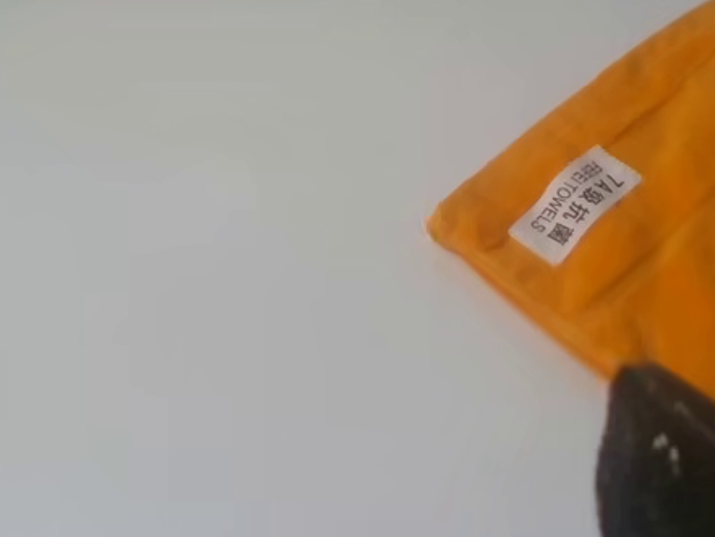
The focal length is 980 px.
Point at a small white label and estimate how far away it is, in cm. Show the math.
Pixel: (595, 180)
Edges: (552, 182), (593, 223)
Size in the image = sqrt((593 - 552)^2 + (223 - 182)^2) = 58 px
Physical size ≈ 2.9 cm
Distance = focal length * physical size / size in the image = 980 * 2.9 / 58 = 49.0 cm
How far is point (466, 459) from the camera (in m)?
0.421
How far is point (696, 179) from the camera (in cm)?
49.5
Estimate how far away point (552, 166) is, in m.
0.510
